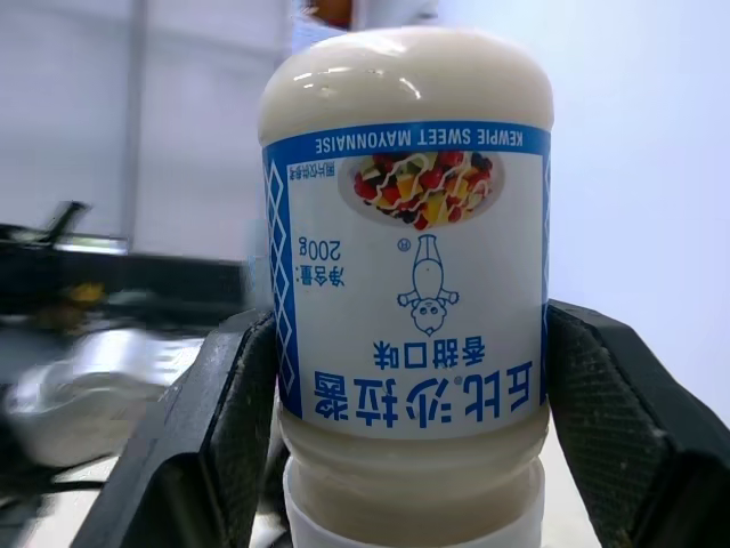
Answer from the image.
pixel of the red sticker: red sticker not found
